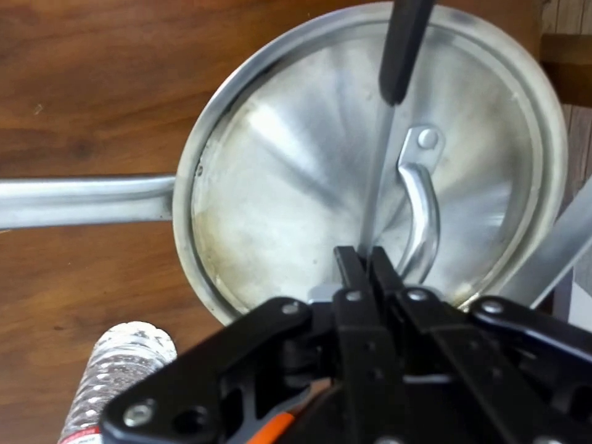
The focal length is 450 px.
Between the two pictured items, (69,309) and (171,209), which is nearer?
(171,209)

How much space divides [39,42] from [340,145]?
197mm

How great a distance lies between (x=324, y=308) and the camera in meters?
0.131

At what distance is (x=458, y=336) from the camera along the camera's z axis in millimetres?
102

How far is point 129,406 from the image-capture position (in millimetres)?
85

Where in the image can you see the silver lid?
[276,203]

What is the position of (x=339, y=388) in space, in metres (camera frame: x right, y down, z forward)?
(0.009, 0.034, 0.092)

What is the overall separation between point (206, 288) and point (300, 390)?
0.085 metres

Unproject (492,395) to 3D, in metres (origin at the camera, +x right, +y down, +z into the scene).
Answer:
(0.035, 0.031, 0.083)

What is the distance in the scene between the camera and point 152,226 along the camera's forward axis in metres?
0.317

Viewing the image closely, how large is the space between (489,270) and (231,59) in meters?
0.184

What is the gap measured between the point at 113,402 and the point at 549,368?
0.319 ft

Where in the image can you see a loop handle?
(423, 228)

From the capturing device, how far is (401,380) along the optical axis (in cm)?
8.8

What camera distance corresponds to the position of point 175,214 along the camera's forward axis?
179 mm

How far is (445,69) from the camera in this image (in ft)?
0.557

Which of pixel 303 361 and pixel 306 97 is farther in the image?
pixel 306 97

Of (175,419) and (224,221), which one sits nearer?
(175,419)

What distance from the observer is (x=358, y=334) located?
102 mm
